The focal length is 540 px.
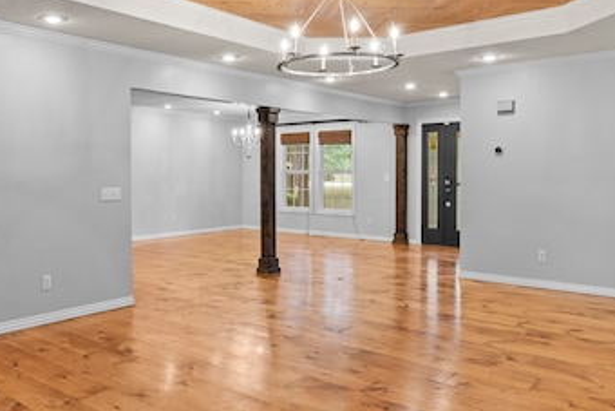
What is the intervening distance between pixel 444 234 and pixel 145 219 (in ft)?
18.4

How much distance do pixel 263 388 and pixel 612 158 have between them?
4919 mm

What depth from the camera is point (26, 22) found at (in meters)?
4.16

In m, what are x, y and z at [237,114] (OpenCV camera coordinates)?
(-1.57, -2.00, 11.71)

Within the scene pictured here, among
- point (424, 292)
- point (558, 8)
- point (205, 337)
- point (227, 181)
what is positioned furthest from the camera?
point (227, 181)

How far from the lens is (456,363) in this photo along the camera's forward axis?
13.4 feet

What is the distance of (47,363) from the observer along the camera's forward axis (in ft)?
12.0

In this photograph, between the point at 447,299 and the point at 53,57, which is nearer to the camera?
the point at 53,57

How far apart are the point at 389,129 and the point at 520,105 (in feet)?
13.5

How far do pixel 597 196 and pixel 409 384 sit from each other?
13.3 ft

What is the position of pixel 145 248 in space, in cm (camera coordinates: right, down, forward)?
(-287, 76, 925)

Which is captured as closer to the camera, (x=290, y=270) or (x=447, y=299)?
(x=447, y=299)

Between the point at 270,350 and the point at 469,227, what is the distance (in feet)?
13.1

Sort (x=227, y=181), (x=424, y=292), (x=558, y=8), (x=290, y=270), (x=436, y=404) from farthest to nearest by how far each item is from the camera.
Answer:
(x=227, y=181)
(x=290, y=270)
(x=424, y=292)
(x=558, y=8)
(x=436, y=404)

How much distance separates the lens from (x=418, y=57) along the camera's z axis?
621cm

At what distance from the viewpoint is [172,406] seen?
310 cm

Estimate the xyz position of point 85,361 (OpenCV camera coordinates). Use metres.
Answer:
(-1.59, 1.11, 3.73)

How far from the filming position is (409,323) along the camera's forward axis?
509 cm

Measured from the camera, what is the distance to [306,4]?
4749 mm

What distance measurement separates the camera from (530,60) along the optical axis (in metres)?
6.70

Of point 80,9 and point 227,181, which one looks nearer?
point 80,9

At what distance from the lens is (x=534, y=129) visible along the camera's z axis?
6.84m

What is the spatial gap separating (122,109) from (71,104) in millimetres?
553
